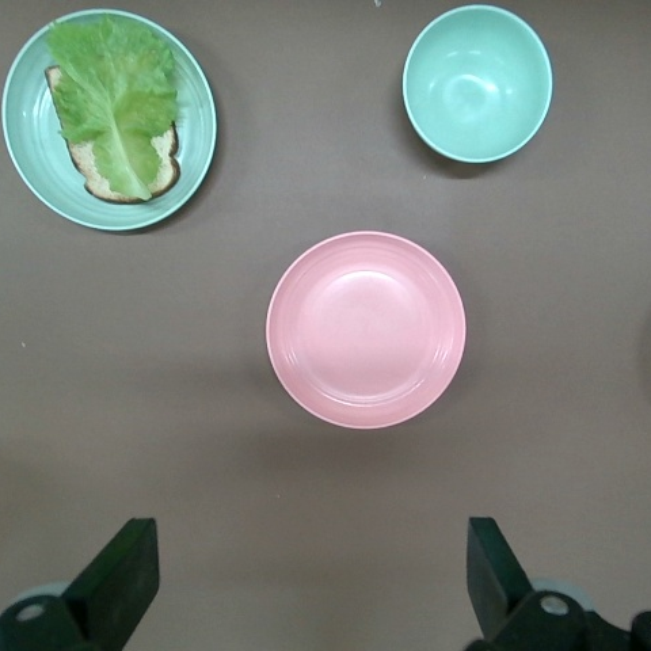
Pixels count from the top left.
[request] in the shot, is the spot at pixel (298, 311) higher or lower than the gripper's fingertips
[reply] Higher.
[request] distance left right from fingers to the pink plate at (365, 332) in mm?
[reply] 28 mm right.
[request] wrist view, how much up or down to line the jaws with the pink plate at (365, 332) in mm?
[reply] 27 mm up.
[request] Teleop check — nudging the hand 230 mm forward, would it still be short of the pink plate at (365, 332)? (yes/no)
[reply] Yes.
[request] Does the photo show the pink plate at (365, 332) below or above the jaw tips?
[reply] Above.
